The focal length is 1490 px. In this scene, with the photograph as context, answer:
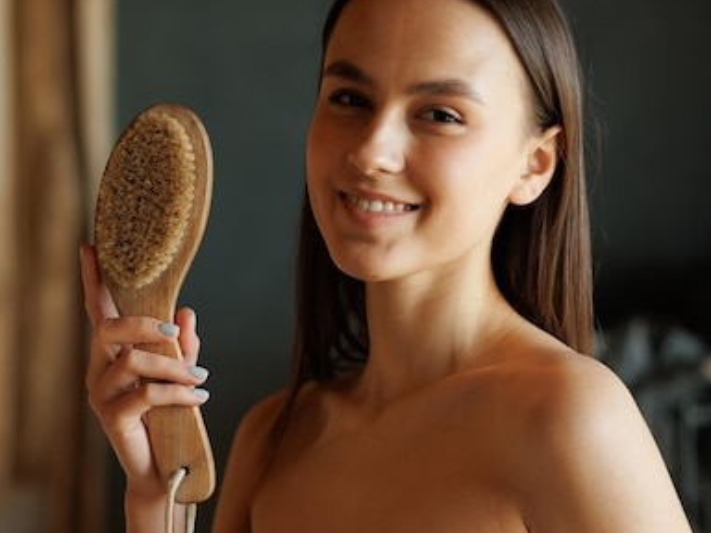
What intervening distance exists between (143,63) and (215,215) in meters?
0.30

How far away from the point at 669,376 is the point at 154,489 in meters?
1.25

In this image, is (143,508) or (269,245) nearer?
(143,508)

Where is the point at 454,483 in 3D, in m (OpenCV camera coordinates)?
(0.07, 0.15, 1.03)

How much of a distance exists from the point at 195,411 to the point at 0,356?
5.59 ft

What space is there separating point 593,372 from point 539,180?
7.3 inches

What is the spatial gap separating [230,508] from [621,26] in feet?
5.16

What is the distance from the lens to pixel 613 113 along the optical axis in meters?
2.61

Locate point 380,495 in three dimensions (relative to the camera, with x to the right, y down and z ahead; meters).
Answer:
(0.02, 0.17, 1.08)

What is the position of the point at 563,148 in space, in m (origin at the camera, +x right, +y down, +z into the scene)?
(0.16, -0.09, 1.13)

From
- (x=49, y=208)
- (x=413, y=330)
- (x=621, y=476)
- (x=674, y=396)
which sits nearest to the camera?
(x=621, y=476)

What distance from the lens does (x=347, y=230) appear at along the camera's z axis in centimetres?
105

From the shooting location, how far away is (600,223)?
2596mm

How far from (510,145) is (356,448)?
264 mm

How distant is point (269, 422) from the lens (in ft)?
4.18

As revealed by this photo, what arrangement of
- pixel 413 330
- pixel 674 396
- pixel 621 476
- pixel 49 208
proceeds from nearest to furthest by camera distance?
pixel 621 476, pixel 413 330, pixel 674 396, pixel 49 208

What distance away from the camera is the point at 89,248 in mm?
1106

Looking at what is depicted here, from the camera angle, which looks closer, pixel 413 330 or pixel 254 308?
pixel 413 330

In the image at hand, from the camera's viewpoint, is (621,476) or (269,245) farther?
(269,245)

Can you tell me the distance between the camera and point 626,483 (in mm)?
958

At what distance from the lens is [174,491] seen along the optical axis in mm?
1096

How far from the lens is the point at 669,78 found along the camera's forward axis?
103 inches

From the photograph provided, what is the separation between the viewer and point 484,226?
1.08m
